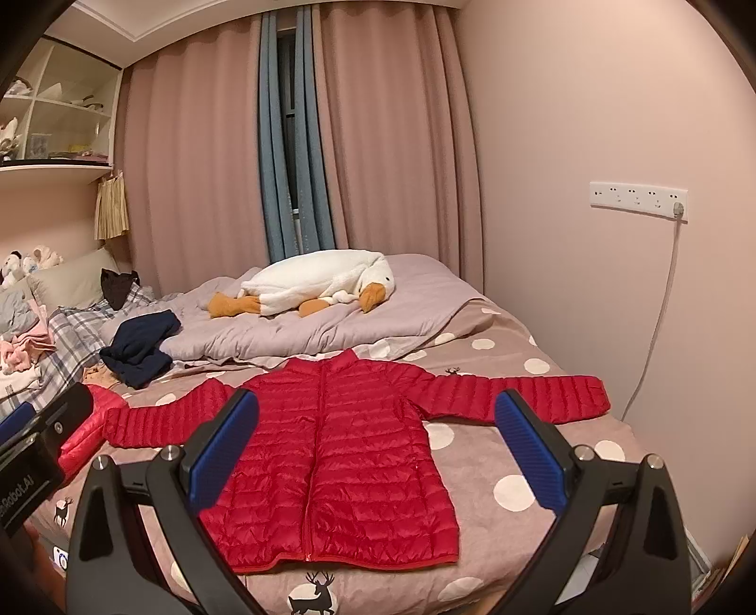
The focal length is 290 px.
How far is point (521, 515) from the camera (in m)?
0.301
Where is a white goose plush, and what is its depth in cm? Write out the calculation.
Pixel: (316, 280)
Edges: (241, 287), (393, 279)
Size in pixels = √((393 − 241)² + (287 − 279)²) = 152 px
Actual size ≈ 58.0 cm
Distance = focal length × actual size / size in pixels = 290 × 58.0 / 152 = 110.7 cm
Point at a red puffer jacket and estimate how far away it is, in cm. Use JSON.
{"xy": [334, 477], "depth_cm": 39.3}
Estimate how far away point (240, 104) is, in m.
1.253
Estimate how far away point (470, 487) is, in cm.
37.3
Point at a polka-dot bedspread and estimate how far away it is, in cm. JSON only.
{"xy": [502, 522], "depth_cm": 30.1}
